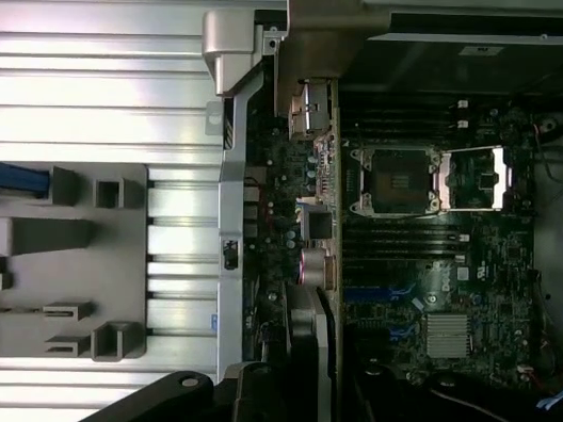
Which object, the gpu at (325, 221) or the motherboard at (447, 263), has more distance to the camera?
motherboard
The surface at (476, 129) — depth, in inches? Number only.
17
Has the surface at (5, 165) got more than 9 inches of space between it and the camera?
yes
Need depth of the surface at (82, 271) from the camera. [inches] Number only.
18
